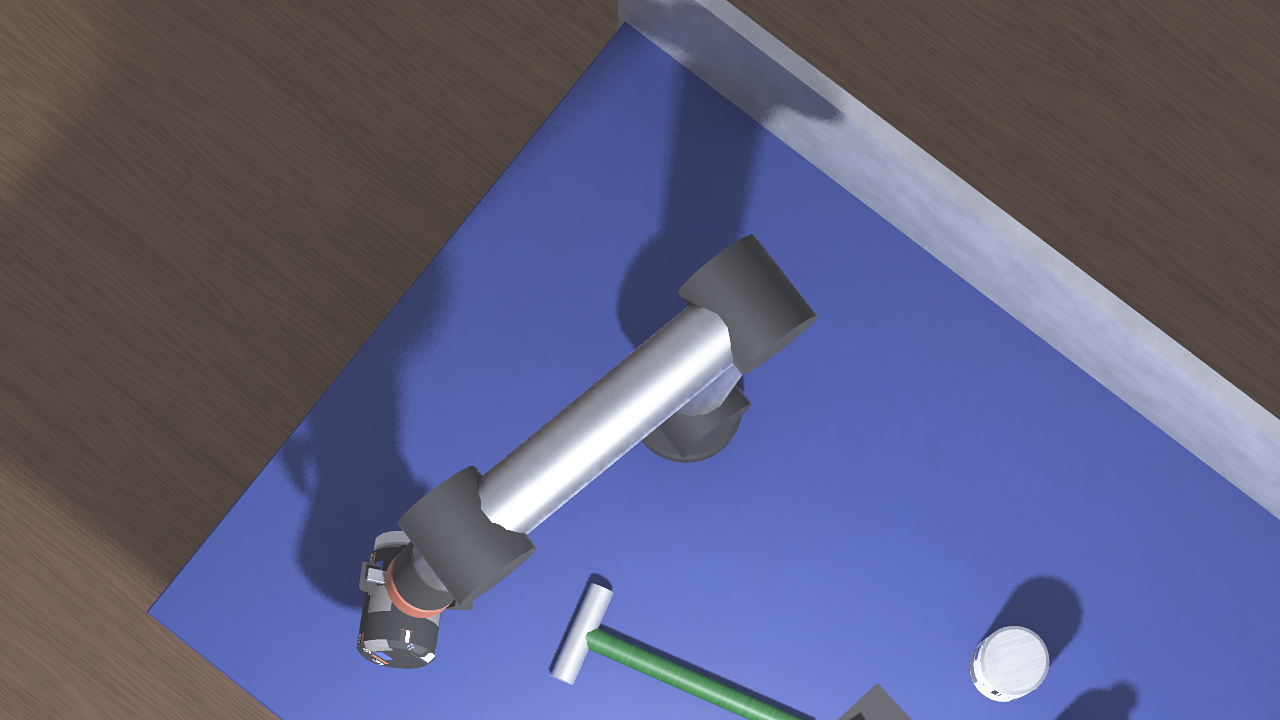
The camera is separated from the hammer @ column 649, row 663 by 12 feet.
The range from the camera to the can @ column 1009, row 663 is 12 feet.
The spot at column 309, row 544 is at a depth of 12 feet.
In this image, the depth of the spot at column 706, row 356 is roughly 11 feet.
